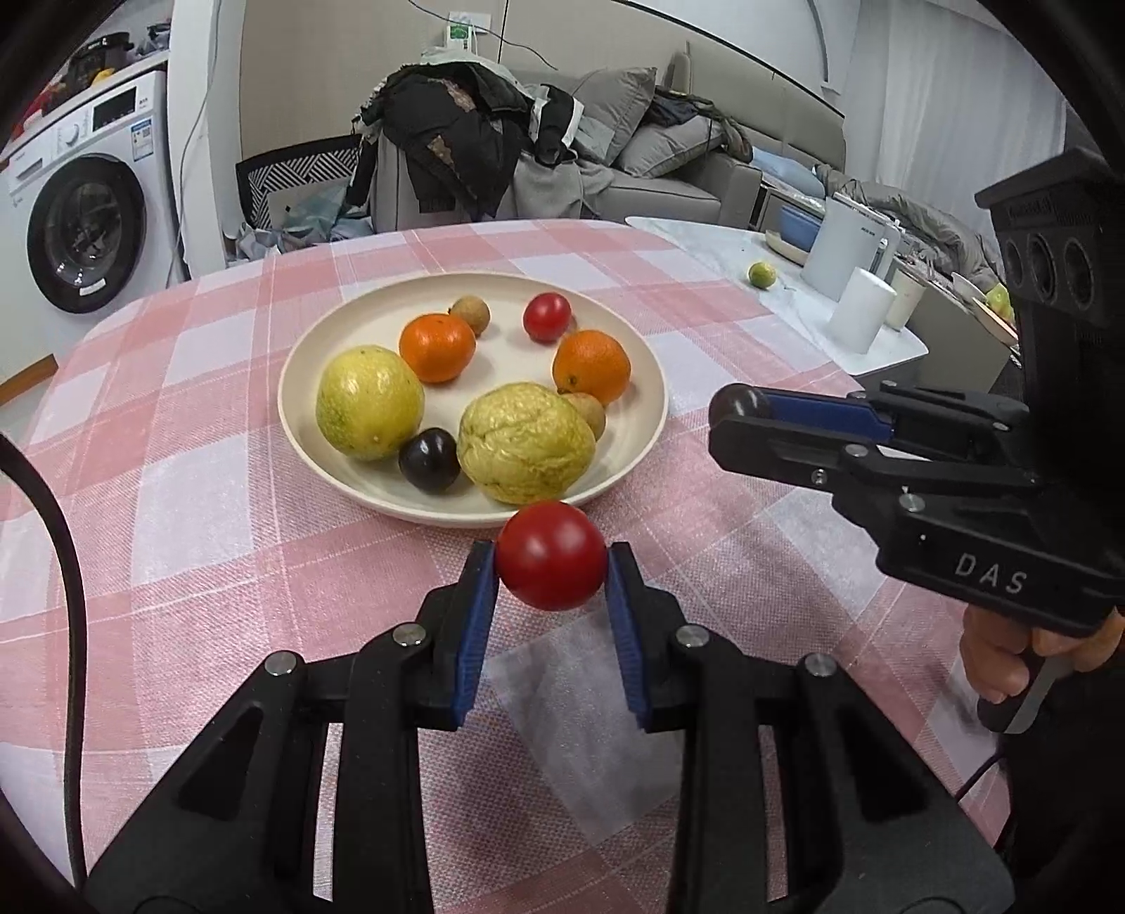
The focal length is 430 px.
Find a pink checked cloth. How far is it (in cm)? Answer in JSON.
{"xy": [216, 553], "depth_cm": 13.8}
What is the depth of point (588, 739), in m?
0.12
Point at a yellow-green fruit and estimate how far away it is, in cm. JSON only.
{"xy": [369, 394], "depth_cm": 15.4}
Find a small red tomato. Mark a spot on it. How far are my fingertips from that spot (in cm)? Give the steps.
Where the fingertips would meet: pixel (550, 554), depth ≈ 13.1 cm
Small red tomato: pixel (553, 557), depth ≈ 10.6 cm
Ahead = object depth − fingertip depth = 10.6 − 13.1 = -2.5 cm
Right of the fingertips ≈ 0.1 cm
Down from the fingertips ≈ -0.6 cm
Total distance = √(ahead² + right² + down²) = √((-2.5)² + 0.1² + (-0.6)²) = 2.6 cm
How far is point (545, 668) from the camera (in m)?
0.13
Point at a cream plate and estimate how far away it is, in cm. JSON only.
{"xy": [505, 356], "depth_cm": 24.9}
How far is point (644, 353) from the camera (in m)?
0.23
